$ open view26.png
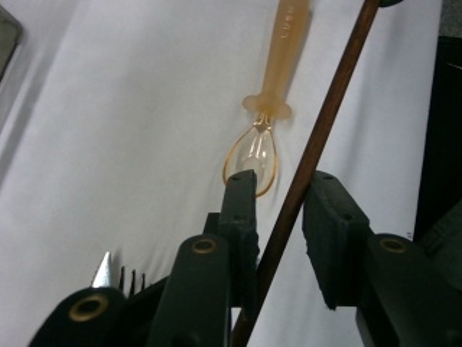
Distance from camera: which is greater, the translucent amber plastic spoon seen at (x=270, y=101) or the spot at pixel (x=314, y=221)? translucent amber plastic spoon seen at (x=270, y=101)
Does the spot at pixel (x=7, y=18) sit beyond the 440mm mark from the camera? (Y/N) N
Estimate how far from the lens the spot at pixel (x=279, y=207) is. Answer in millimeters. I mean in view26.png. 168
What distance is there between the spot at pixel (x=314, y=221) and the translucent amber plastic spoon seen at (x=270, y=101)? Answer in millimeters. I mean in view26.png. 98
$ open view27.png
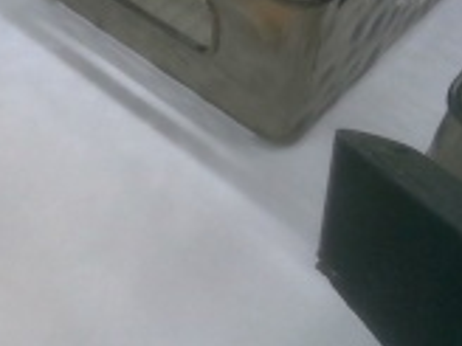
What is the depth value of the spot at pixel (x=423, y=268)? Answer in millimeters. 86
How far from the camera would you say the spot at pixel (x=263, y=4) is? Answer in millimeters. 189
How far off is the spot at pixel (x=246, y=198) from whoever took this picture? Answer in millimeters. 235
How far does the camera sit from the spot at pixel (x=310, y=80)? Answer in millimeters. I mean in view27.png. 217
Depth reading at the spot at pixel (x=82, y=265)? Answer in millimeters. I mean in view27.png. 217
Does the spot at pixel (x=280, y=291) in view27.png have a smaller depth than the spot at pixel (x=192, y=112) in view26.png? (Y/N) N
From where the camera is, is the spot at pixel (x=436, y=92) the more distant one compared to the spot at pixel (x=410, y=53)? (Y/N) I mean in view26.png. Y
